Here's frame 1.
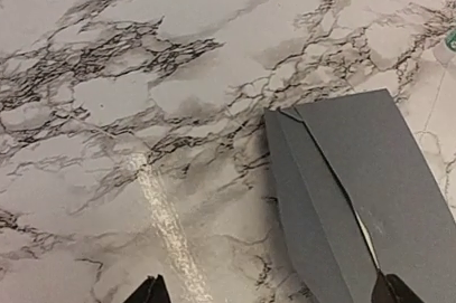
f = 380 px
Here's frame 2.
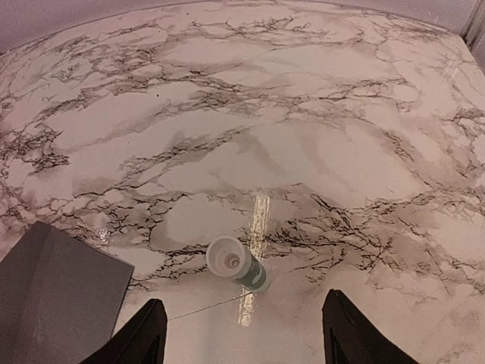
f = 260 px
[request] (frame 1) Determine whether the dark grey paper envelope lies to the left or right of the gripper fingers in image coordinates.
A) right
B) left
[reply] A
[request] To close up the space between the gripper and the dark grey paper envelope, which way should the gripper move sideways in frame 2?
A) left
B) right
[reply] A
